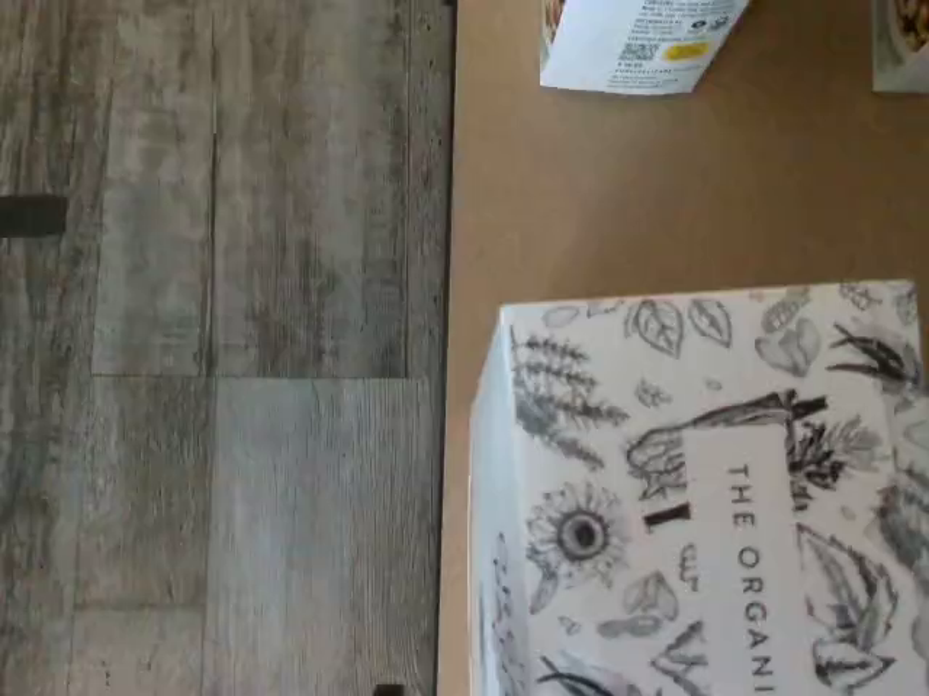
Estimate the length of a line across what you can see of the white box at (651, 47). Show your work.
True size ≈ 6.1 cm
Edge pixels: (540, 47), (719, 47)
Size in pixels = 719 - 540 = 179 px
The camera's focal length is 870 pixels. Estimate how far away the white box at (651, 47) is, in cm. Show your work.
Distance from the camera = focal length · true size / size in pixels = 870 · 6.1 / 179 = 29.6 cm
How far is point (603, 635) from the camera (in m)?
0.124
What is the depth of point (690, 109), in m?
0.332
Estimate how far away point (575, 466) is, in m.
0.128
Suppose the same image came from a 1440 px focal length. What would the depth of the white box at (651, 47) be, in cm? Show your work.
Distance from the camera = focal length · true size / size in pixels = 1440 · 6.1 / 179 = 49.1 cm
